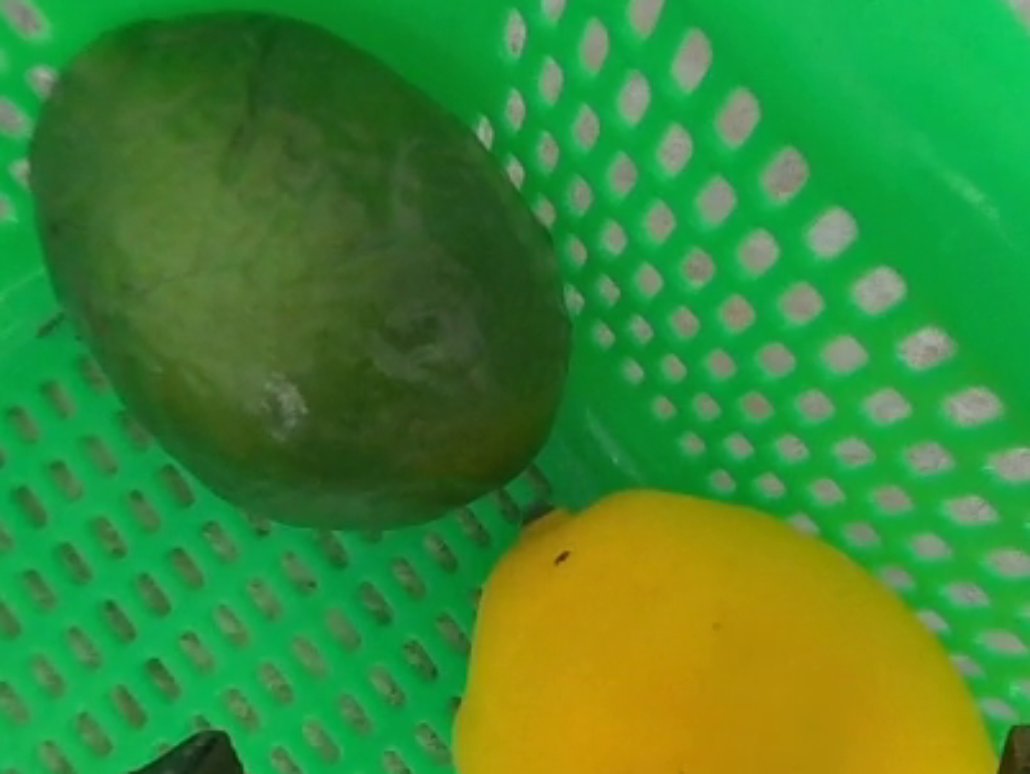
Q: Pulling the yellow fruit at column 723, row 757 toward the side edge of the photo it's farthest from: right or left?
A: left
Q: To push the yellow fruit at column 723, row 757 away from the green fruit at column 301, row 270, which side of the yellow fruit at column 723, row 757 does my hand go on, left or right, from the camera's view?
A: left
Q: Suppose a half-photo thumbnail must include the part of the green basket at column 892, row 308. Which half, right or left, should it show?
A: right
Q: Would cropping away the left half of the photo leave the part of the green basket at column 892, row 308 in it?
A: yes
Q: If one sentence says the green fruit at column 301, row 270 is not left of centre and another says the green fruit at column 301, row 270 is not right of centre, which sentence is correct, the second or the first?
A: the second
